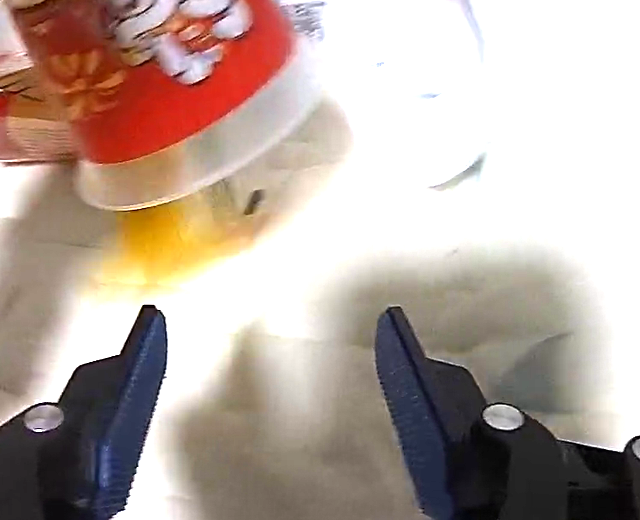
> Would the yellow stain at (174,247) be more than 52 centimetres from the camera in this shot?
No
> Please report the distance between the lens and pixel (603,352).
That's 13.8 centimetres.
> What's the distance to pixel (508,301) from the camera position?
That's 15.7 centimetres.
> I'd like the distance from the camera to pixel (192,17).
The camera is 11.2 centimetres from pixel (192,17).
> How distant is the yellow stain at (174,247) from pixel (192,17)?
~12.1 centimetres
